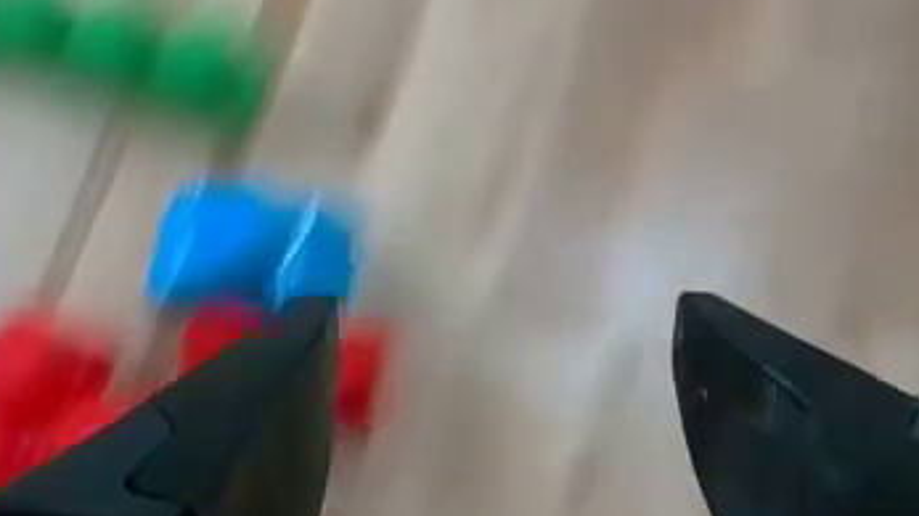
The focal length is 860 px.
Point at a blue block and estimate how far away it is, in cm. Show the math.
Position in the image: (244, 244)
Edge pixels: (155, 242), (354, 247)
Size in the image = √((354 − 155)² + (247 − 242)²) = 199 px
Real size ≈ 6.0 cm
Distance from the camera = focal length × real size / size in the image = 860 × 6.0 / 199 = 25.9 cm
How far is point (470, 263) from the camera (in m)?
0.291
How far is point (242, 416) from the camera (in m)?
0.071
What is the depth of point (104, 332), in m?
0.283
